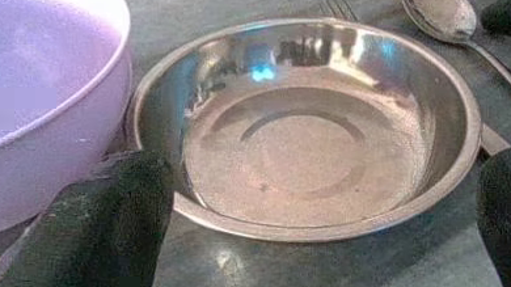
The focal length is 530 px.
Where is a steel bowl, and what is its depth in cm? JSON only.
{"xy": [317, 130], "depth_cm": 24.7}
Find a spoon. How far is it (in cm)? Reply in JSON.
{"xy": [439, 9], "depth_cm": 31.2}
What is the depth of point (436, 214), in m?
0.211
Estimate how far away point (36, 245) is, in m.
0.065
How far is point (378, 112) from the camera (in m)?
0.251
